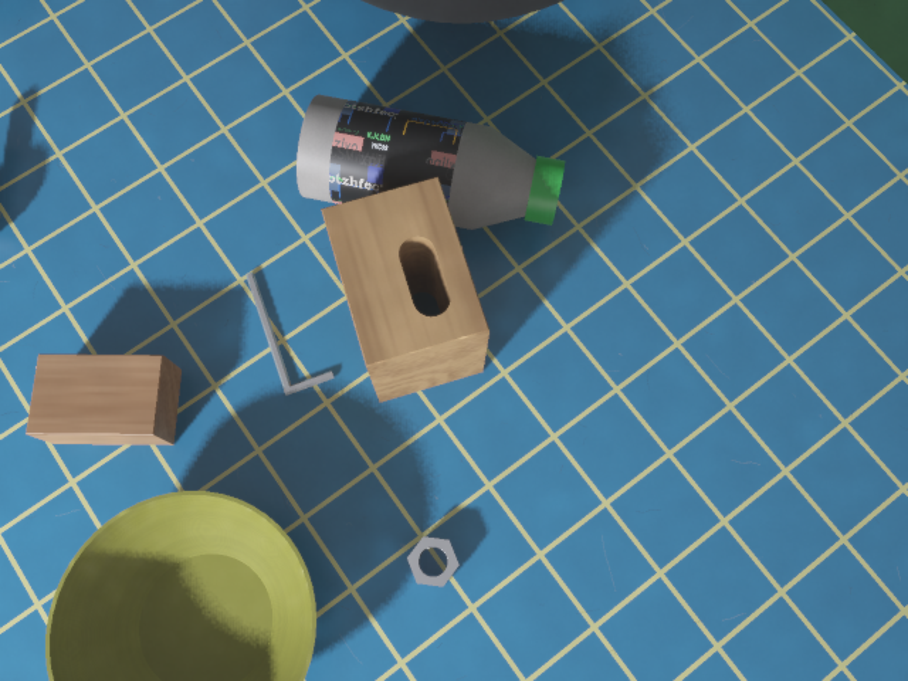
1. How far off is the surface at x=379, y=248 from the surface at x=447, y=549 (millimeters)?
130
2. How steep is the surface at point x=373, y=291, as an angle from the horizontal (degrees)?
0
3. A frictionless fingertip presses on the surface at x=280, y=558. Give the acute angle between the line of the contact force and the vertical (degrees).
53
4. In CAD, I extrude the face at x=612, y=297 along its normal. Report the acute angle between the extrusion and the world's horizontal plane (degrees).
90
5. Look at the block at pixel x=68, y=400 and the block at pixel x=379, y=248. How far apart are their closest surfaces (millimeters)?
83
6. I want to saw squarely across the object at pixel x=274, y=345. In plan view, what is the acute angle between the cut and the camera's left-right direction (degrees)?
22
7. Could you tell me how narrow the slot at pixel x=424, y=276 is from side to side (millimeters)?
15
